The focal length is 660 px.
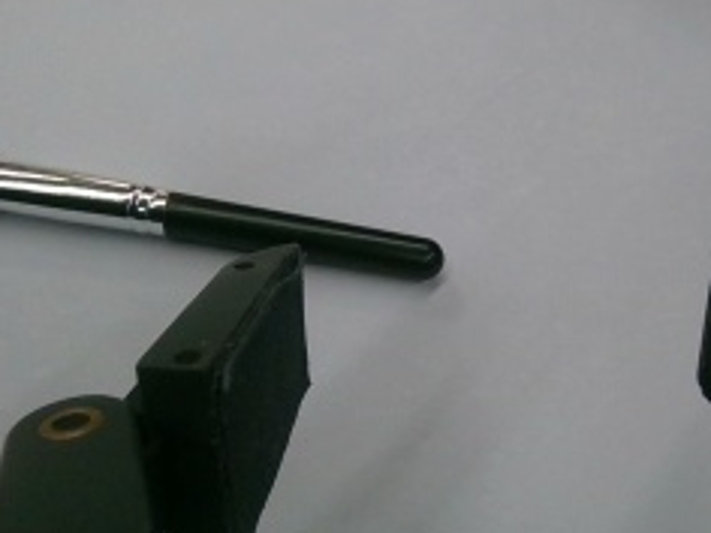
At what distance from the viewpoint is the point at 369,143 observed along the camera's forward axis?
0.22 meters

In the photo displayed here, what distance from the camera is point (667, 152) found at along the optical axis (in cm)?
22.8

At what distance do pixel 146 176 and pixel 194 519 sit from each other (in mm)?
144

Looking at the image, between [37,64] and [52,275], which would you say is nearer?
[52,275]

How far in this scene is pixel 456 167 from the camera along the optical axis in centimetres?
21.5

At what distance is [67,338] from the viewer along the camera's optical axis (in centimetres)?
17.2

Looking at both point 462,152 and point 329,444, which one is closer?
point 329,444

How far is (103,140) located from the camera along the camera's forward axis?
0.683 ft

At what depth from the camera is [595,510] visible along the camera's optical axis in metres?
0.16

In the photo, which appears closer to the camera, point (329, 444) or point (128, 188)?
point (329, 444)

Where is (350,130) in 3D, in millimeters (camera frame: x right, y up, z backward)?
(-1, 45, -220)

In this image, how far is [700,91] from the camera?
0.814 feet

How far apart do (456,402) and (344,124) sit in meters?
0.10

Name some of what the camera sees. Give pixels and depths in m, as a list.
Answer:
- brush [158, 206]: 0.183 m

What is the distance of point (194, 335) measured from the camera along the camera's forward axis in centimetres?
8.1

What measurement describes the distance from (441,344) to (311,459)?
0.05 m

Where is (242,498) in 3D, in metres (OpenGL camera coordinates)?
(-0.013, -0.028, -0.079)

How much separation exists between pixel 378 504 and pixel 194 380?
0.313 ft
